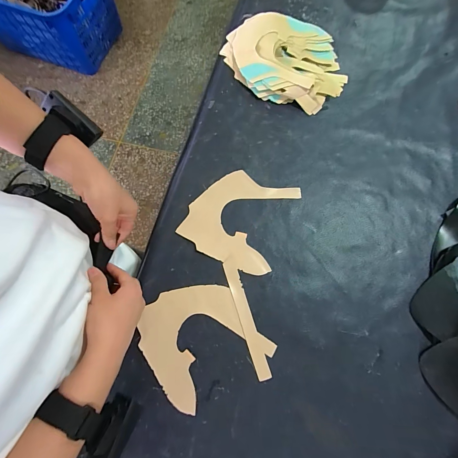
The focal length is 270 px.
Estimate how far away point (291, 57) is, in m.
0.496
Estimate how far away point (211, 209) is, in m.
0.444
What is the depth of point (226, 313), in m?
0.395
